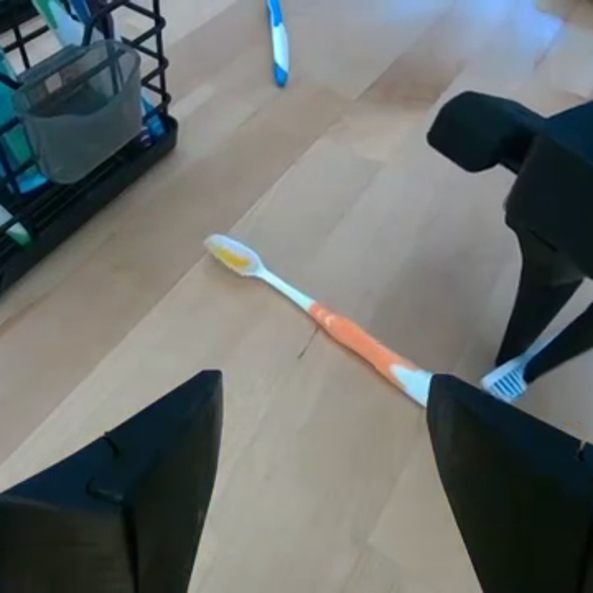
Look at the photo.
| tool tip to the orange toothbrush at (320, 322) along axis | 6 inches |
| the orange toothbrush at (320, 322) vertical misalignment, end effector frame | down by 2 inches |
